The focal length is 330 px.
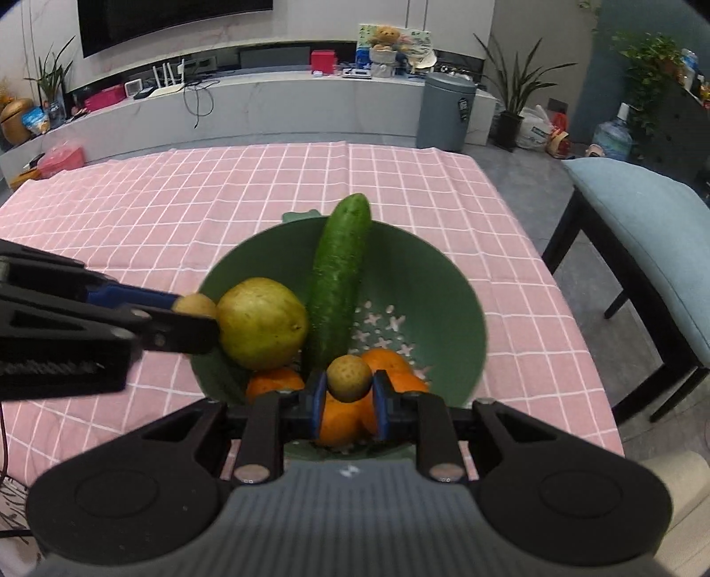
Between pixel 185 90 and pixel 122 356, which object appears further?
pixel 185 90

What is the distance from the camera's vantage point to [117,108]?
127.8cm

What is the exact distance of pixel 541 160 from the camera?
1.66 metres

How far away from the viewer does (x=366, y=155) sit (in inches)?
21.06

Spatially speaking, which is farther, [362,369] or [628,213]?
[628,213]

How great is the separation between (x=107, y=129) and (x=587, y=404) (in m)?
2.25

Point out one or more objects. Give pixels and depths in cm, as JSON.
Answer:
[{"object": "yellow pear", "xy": [262, 324], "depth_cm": 19.8}, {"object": "cucumber", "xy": [340, 284], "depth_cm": 23.5}, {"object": "long white counter", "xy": [266, 107], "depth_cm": 144.5}]

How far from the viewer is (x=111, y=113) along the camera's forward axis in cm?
129.2

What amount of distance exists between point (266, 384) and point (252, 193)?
1.035 ft

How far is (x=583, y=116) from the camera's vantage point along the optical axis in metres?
1.63

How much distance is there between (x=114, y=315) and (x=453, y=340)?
0.707 ft

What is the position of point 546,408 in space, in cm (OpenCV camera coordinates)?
(17.4, 9.8, 24.8)

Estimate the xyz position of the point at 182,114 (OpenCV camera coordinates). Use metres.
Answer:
(-0.884, -0.963, 1.394)

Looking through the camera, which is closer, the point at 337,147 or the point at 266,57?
the point at 337,147

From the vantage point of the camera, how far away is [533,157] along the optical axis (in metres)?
1.67

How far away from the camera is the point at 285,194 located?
1.442 feet

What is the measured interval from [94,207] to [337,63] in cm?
162.9

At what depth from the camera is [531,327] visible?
0.31 metres
